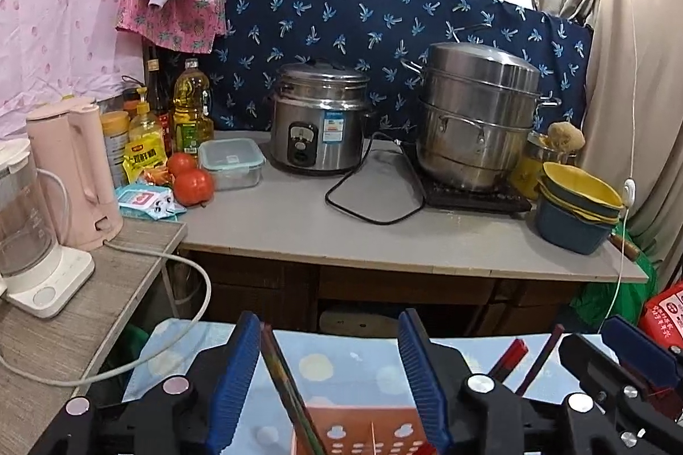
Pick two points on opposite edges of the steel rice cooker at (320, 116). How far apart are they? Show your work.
Physical size ≈ 23.0 cm
Edge pixels: (273, 113), (367, 119)
Size in pixels = √((367 - 273)² + (119 - 113)²) = 94 px
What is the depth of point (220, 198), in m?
0.74
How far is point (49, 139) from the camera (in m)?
0.39
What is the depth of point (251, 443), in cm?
33.4
